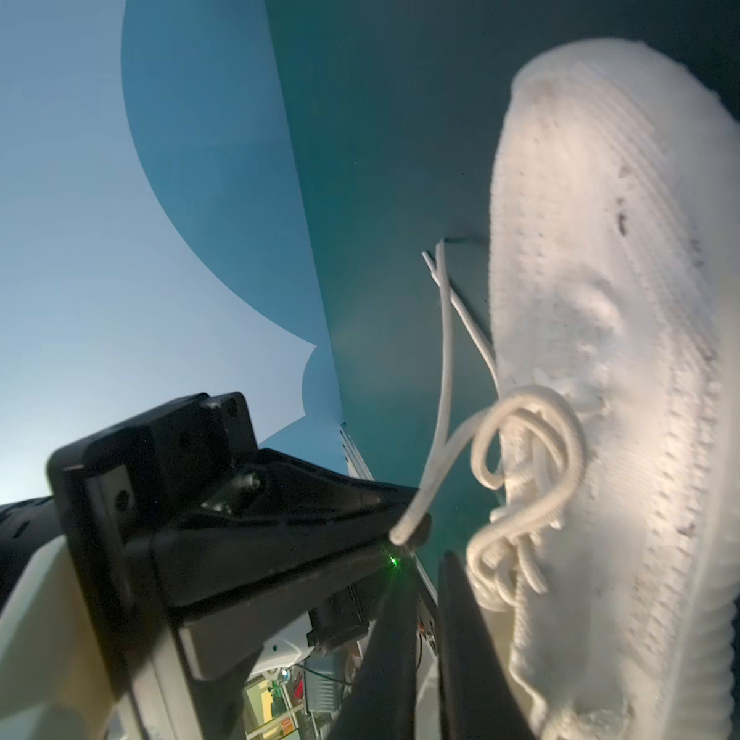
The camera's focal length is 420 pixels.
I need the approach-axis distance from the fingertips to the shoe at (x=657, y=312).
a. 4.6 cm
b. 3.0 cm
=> b
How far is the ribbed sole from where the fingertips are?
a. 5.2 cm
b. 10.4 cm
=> b
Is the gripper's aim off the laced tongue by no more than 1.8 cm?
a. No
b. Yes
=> a
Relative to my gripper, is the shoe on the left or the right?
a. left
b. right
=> b
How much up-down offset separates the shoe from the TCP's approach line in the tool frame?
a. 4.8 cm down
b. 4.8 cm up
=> b
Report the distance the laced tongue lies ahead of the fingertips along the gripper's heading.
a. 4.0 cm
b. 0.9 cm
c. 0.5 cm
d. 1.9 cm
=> a
